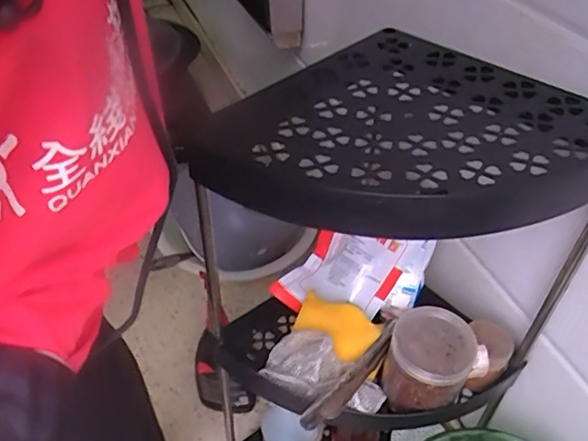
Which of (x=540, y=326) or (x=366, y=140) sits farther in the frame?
(x=540, y=326)

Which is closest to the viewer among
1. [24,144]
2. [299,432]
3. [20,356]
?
[24,144]

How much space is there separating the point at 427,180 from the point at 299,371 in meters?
0.302

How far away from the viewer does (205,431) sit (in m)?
0.869

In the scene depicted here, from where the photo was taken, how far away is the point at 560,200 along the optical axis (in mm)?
377

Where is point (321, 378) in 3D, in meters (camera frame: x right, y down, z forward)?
(0.029, 0.171, 0.593)

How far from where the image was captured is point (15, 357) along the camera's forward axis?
0.986ft

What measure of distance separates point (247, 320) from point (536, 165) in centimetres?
39.0

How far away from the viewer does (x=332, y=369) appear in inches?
23.07

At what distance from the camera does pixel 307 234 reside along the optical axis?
1.003 metres

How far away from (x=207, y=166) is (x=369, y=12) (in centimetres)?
48.7

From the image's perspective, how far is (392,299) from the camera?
0.661m

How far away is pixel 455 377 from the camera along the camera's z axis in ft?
1.665

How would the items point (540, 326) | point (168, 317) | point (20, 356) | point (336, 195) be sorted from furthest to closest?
point (168, 317), point (540, 326), point (336, 195), point (20, 356)

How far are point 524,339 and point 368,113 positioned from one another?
34.2cm

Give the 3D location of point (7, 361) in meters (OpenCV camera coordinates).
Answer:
(-0.156, 0.076, 0.298)

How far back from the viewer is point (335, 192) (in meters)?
0.366

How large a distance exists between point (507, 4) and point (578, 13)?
8.6cm

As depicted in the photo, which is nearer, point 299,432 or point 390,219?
point 390,219

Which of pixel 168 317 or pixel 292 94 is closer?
pixel 292 94

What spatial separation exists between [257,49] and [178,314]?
2.014ft

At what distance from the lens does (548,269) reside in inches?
21.74

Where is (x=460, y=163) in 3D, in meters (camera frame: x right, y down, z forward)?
(0.115, -0.040, 0.380)
